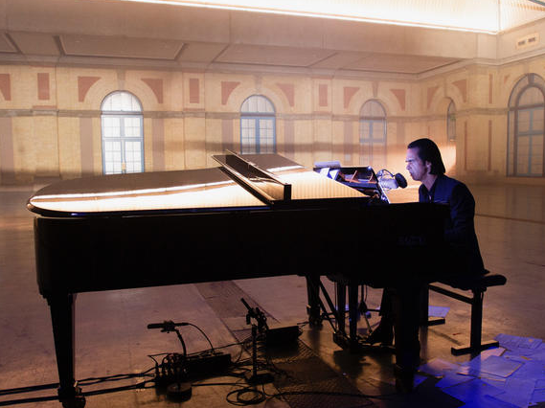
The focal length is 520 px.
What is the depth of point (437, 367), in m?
2.764
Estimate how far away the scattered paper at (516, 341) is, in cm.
309.8
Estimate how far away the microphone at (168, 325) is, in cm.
267.2
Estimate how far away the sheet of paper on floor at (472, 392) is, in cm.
247.7
